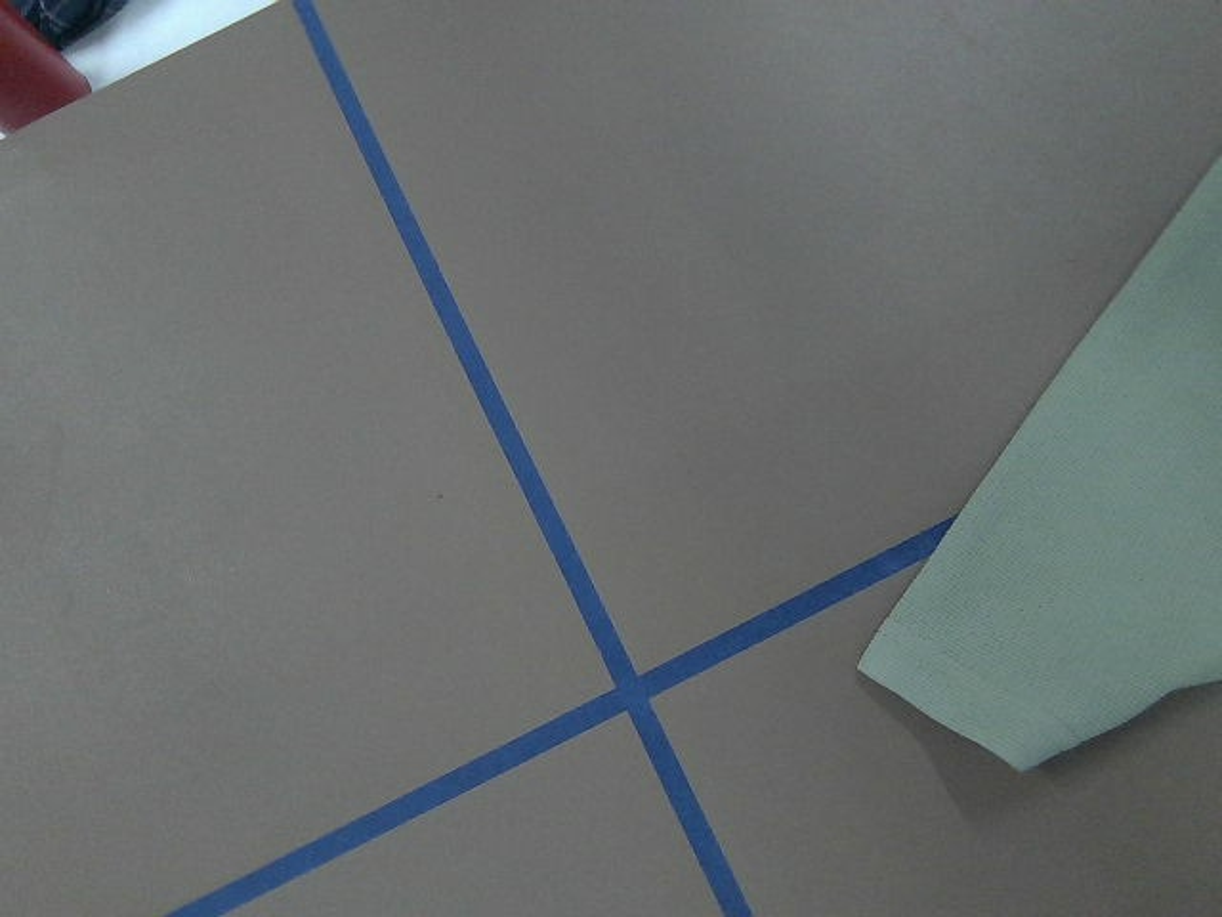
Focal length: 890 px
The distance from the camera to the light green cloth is 353 mm.
